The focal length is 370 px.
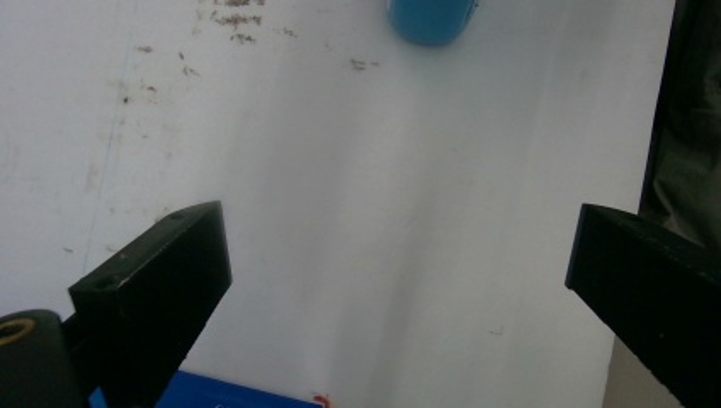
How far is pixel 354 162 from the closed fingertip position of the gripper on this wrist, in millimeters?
98

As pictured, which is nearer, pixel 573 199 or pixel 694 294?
pixel 694 294

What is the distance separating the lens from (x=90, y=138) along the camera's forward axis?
21.5cm

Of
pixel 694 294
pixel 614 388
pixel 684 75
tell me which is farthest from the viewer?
pixel 684 75

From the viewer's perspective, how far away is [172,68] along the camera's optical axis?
0.214 metres

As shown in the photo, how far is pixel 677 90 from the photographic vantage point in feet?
1.144

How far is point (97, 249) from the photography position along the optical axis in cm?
21.3

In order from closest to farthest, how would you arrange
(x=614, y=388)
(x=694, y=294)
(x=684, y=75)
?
(x=694, y=294) < (x=614, y=388) < (x=684, y=75)

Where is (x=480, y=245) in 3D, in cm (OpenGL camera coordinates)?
(6.5, -2.2, -20.1)

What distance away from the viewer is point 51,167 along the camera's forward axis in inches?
8.51

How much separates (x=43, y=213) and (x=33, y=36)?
106 millimetres

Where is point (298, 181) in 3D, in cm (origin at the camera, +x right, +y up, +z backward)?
(-3.5, 1.3, -20.7)

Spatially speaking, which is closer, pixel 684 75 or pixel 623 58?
pixel 623 58

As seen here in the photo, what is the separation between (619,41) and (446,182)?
0.402 ft

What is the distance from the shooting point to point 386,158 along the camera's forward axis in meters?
0.205

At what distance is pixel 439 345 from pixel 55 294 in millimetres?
222

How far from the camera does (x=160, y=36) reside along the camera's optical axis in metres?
0.215

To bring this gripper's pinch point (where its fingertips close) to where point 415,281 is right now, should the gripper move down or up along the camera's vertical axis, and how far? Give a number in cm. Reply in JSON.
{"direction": "down", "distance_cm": 3.5}

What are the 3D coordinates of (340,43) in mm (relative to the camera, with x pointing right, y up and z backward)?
(-11, 91, -208)

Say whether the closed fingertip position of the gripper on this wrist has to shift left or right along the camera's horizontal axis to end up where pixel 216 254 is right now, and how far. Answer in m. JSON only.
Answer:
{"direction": "left", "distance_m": 0.044}

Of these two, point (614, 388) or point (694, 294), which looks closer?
point (694, 294)

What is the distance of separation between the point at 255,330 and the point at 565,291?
0.170 m

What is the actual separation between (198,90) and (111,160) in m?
0.065

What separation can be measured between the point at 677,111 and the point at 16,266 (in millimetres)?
539

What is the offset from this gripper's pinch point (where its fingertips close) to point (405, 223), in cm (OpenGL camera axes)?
(1.5, -0.3, -9.0)

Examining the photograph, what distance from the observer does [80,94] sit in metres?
0.217

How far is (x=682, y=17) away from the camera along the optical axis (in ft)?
1.103
